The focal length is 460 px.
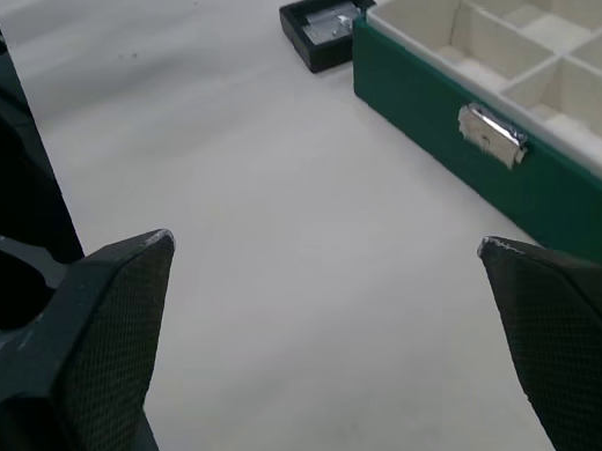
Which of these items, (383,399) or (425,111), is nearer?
(383,399)

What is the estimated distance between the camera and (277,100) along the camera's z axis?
31.7 centimetres

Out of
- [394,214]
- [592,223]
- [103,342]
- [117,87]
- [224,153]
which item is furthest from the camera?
[117,87]

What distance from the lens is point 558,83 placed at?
260 mm

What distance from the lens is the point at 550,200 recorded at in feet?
0.674

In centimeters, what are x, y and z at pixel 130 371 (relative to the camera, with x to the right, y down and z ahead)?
(-2.9, 2.4, 7.6)

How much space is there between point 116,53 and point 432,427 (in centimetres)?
36.2

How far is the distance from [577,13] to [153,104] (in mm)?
309

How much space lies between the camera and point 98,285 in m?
0.069

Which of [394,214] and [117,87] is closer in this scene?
[394,214]

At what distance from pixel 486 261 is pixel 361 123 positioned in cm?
20.3

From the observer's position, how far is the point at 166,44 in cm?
37.2

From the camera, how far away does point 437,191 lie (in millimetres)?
256

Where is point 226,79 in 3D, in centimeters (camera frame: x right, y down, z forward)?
(-5.6, -11.1, 33.7)

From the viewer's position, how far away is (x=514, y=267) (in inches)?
3.62

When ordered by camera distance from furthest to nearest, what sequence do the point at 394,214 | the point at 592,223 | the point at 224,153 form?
the point at 224,153 → the point at 394,214 → the point at 592,223

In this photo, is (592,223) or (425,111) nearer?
(592,223)

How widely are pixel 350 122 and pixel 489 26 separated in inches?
4.19

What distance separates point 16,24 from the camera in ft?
1.392

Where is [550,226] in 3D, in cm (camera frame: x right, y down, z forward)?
(11.8, 0.0, 21.4)

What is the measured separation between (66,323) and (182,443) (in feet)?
0.538

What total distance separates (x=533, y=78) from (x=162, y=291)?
241 millimetres

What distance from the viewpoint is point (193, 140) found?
0.304m
